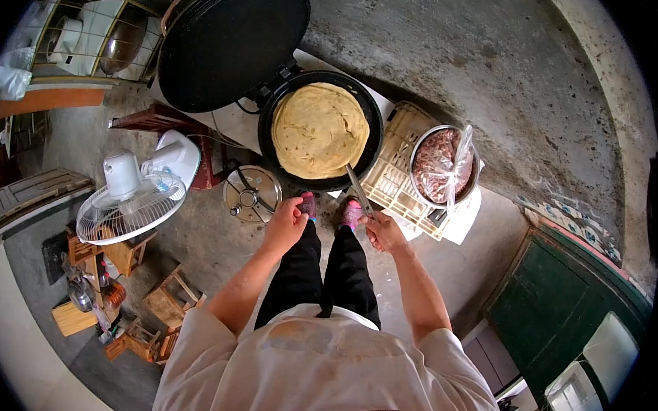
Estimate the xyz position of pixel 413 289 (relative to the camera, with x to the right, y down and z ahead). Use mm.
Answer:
(176, 173, 431)

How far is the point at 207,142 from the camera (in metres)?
0.808

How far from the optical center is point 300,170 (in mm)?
589

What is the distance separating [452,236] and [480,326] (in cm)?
120.9

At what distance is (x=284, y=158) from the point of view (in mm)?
580

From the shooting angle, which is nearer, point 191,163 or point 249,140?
point 249,140

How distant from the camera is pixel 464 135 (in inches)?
19.45

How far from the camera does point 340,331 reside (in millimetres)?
311

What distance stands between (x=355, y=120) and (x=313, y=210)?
66.3 cm

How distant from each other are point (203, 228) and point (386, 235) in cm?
111.8

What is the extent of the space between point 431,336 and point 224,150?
3.553 feet

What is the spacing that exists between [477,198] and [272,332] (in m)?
1.003

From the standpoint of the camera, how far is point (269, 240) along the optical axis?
42.8cm

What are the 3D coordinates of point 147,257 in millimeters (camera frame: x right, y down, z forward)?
(-1282, 367, 1219)

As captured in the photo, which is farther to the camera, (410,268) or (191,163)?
(191,163)

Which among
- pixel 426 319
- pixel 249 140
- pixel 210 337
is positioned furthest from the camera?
pixel 249 140

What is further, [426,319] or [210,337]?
[426,319]

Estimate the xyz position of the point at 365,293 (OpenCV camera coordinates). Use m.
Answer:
(0.124, 0.288, 0.712)

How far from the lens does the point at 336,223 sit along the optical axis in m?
1.206

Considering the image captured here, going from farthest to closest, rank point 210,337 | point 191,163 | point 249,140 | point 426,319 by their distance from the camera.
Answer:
point 191,163 > point 249,140 > point 426,319 > point 210,337

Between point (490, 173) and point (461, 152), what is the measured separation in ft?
1.285

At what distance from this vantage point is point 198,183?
34.06 inches

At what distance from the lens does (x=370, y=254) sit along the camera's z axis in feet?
4.414
